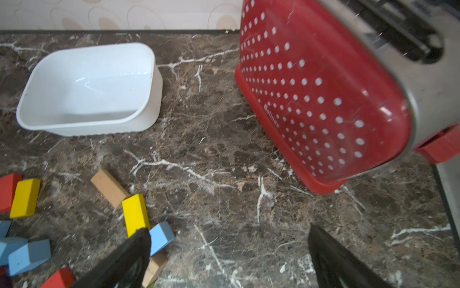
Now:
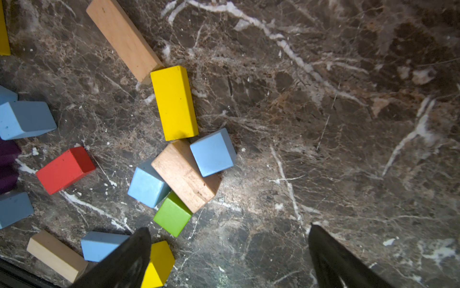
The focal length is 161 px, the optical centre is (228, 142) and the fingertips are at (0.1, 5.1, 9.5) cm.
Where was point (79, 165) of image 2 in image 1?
[63, 281]
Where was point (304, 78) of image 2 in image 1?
[203, 182]
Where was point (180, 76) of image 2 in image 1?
[138, 199]
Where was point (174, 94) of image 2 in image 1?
[134, 209]
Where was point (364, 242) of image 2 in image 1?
[269, 275]
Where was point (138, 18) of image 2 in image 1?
[118, 175]
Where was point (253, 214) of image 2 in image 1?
[193, 281]
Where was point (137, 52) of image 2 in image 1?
[114, 193]
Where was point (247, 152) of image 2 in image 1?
[181, 232]
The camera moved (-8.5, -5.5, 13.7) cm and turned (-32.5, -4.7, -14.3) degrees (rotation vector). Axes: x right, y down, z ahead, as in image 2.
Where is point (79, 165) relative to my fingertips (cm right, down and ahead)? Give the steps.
In image 1: (63, 281)
Lens distortion: small, but non-square pixels can throw off triangulation
Depth by eye ≈ 17.6 cm
Right of the camera ≈ -16.4 cm
Down from the camera ≈ 2.3 cm
Offset = (right, down, depth) - fingertips = (-16.4, 2.3, 17.6) - (0.1, 5.1, 9.5) = (-16.5, -2.8, 8.1) cm
Between the fingers? no
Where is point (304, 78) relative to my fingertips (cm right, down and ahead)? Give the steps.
In image 1: (203, 182)
Lens distortion: small
With the camera's turn undone = (203, 182) rotated by (32.5, 4.7, 14.3) degrees = (219, 83)
Shift in x = 219 - 304 = -85 px
Pixels from centre = 219 - 228 = -9 px
Depth = (focal length · move right - pixels from centre · move ahead) / shift = (161 · (-8.5) - (-9) · 13.7) / (-85) = (-1368.5 - (-123.3)) / (-85) = -1245.2 / (-85) = 14.6 cm
Right of the camera ≈ 6.9 cm
Down from the camera ≈ -5.5 cm
Offset = (right, down, depth) - fingertips = (6.9, -5.5, 14.6) - (0.1, 5.1, 9.5) = (6.8, -10.6, 5.1) cm
Between the fingers? no
